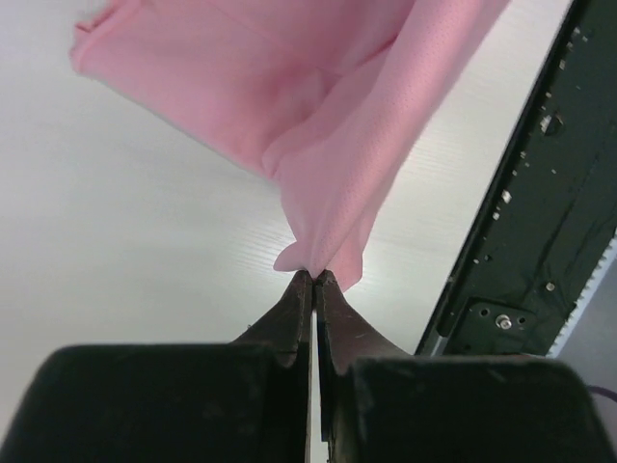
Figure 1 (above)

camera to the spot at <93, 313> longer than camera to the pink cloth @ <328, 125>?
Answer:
Yes.
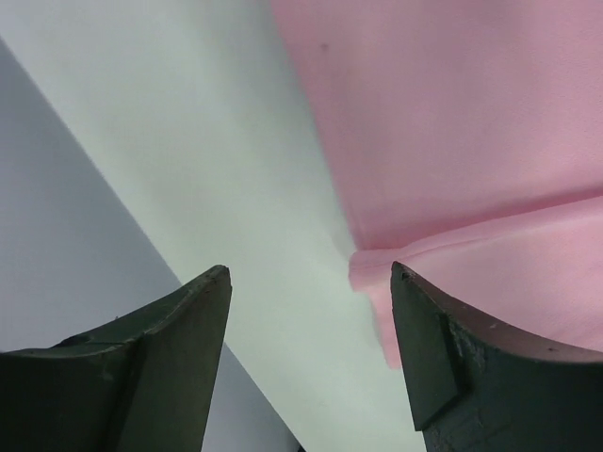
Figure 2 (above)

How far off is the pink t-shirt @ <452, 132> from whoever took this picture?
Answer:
16.8 centimeters, roughly.
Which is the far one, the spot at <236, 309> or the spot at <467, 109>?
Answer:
the spot at <236, 309>
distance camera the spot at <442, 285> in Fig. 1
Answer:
About 34.8 centimeters.
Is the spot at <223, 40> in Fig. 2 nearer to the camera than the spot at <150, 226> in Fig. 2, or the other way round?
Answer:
The spot at <223, 40> in Fig. 2, by the look of it.
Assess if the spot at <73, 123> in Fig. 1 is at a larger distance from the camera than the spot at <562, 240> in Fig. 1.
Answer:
No.
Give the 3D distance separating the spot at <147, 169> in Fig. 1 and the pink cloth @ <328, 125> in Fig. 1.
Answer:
14.6 centimeters
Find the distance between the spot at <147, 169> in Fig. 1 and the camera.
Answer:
I'd say 29.5 centimeters.
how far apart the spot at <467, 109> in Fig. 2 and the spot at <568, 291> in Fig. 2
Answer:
Estimated: 10.7 centimeters.
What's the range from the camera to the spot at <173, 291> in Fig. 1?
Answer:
The spot at <173, 291> in Fig. 1 sits about 33.2 centimeters away.
